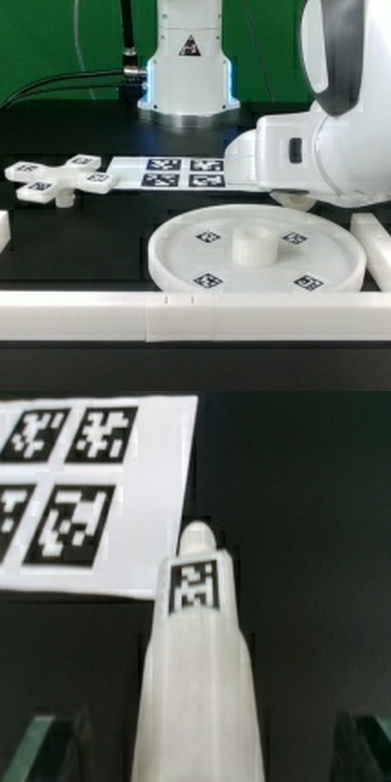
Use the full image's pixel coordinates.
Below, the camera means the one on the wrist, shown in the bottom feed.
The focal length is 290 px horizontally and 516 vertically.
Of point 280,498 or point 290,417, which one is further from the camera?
point 290,417

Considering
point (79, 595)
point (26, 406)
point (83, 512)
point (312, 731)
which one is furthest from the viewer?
point (26, 406)

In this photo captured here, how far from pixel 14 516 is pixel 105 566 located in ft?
0.256

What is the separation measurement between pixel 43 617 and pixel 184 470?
0.104 m

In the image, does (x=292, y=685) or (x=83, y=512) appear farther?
(x=83, y=512)

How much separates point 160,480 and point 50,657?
0.096 meters

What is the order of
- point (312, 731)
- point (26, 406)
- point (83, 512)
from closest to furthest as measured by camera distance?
point (312, 731) → point (83, 512) → point (26, 406)

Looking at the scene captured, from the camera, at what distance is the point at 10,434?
0.807 ft

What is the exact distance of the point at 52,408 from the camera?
258mm

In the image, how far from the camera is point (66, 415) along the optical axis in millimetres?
250

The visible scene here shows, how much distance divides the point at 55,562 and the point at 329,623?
0.157 metres

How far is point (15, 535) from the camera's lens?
0.193 metres

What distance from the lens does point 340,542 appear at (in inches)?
6.52

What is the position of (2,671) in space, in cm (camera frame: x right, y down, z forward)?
(-10.0, 2.5, 15.2)

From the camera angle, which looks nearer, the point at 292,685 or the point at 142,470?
the point at 292,685

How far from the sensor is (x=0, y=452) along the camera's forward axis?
235 mm

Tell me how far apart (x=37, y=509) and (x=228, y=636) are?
0.532ft

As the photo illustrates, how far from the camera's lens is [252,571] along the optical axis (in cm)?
16.3

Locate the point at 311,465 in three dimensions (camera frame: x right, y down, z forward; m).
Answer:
(0.078, -0.046, 0.196)

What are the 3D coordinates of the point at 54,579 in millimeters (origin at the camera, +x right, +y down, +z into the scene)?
(-84, -2, 174)

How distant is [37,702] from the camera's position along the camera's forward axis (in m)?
0.143

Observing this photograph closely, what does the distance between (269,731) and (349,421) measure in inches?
6.17

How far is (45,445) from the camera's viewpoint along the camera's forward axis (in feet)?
0.768
